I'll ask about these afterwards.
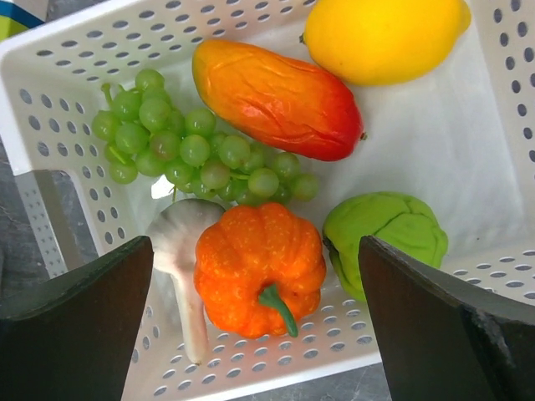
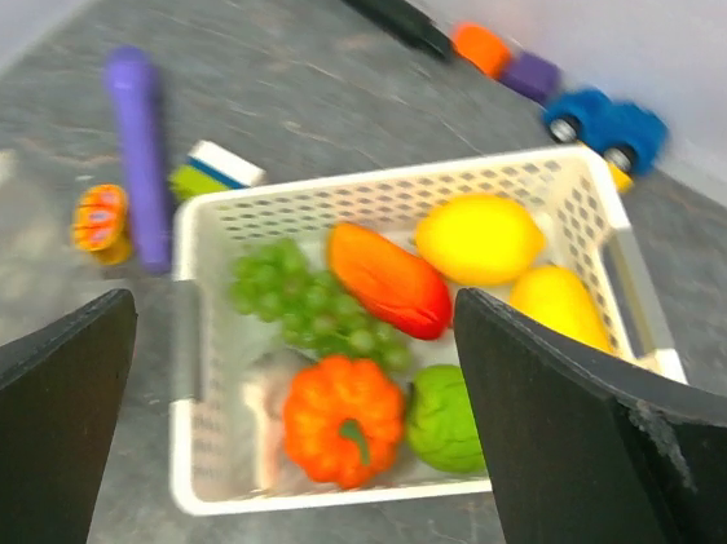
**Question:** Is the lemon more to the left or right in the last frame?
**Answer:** Right.

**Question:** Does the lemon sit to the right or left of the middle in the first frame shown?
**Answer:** Right.

